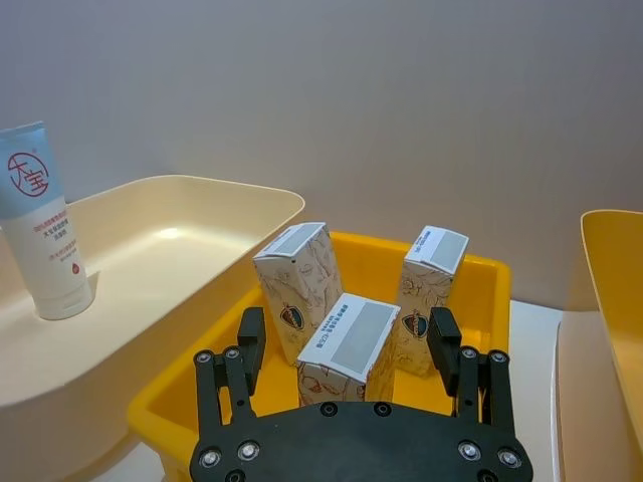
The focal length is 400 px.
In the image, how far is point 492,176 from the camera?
366 millimetres

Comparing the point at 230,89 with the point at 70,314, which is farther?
the point at 230,89

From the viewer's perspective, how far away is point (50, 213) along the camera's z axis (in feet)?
1.141

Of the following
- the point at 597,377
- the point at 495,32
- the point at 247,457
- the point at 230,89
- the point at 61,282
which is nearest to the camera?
the point at 247,457

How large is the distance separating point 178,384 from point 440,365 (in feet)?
0.481

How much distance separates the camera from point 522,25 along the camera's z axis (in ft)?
1.013

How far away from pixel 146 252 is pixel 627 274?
50.5 centimetres

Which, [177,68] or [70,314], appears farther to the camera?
[177,68]

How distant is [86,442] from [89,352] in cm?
12.8

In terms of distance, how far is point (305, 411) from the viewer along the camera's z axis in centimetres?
12.1

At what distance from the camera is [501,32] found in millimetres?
317

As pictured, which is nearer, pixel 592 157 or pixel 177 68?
pixel 592 157

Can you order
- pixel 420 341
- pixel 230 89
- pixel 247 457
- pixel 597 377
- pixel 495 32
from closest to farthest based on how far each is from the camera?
pixel 247 457 < pixel 597 377 < pixel 420 341 < pixel 495 32 < pixel 230 89

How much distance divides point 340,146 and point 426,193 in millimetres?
103

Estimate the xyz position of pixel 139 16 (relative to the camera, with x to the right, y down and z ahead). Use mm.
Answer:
(-215, -263, 458)

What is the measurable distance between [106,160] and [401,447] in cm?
62.2

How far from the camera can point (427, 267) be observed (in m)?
0.261

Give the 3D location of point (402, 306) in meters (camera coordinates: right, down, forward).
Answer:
(0.057, 0.047, 0.284)

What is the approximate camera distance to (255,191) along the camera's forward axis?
0.481m

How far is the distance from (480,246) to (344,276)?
0.468ft

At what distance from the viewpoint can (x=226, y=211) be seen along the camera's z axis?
51.1 centimetres

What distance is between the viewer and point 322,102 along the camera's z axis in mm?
408

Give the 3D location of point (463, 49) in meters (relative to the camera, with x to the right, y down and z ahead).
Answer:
(0.119, -0.163, 0.333)
